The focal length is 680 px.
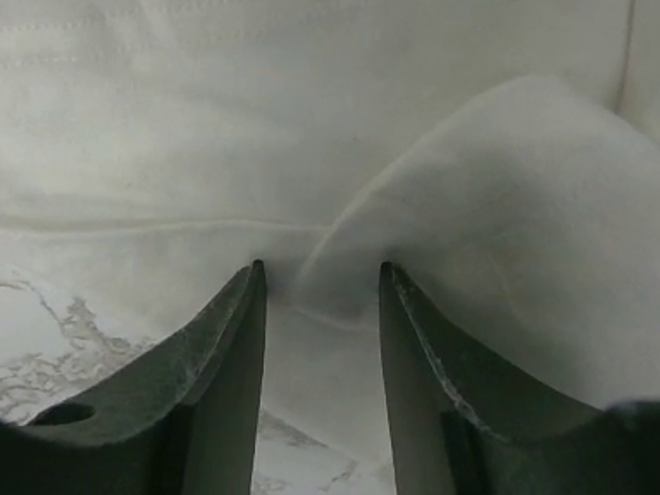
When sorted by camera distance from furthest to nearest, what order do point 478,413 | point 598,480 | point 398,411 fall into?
point 398,411 > point 478,413 > point 598,480

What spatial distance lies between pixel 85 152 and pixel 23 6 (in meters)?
0.030

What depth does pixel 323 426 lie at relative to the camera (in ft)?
0.609

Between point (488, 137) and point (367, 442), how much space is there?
99 mm

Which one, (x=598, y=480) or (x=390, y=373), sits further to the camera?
(x=390, y=373)

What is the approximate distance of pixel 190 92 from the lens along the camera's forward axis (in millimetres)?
128

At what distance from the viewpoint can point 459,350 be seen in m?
0.099

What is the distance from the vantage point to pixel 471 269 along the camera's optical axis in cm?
14.5

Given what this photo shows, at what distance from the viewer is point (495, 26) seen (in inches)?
5.05

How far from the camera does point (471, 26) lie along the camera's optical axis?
0.128 m

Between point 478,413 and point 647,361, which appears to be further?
point 647,361

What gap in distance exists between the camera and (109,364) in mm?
165

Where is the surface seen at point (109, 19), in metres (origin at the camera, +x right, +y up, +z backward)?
(-0.040, 0.041, -0.119)

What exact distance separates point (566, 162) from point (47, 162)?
10.1 cm

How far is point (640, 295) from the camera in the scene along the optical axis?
0.125 m

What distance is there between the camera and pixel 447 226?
143 mm

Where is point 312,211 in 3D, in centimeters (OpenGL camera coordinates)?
(-0.4, 0.8, -14.6)

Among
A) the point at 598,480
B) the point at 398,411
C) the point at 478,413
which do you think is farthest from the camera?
the point at 398,411

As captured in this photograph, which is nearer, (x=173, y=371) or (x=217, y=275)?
(x=173, y=371)

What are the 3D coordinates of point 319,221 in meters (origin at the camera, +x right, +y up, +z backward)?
(-0.002, 0.006, -0.147)

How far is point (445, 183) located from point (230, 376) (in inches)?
2.48
